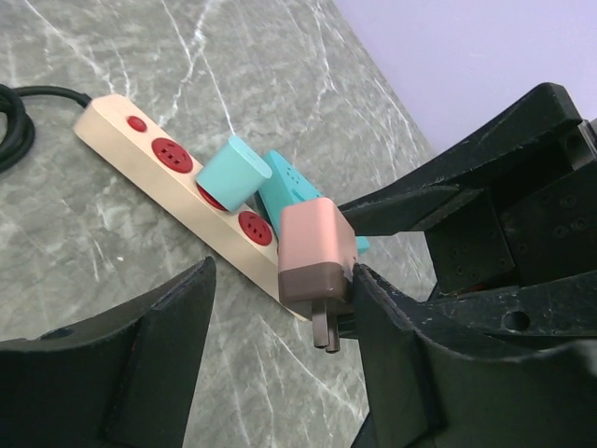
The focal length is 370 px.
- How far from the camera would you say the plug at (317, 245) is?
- 144 mm
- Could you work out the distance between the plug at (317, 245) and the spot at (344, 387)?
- 261 mm
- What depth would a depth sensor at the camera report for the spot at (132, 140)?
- 268 mm
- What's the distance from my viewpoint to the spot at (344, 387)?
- 354 mm
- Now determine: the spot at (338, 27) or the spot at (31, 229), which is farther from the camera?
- The spot at (338, 27)
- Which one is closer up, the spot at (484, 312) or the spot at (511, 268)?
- The spot at (484, 312)
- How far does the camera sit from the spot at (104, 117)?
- 261 mm
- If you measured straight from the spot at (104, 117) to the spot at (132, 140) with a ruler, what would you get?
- 24 mm
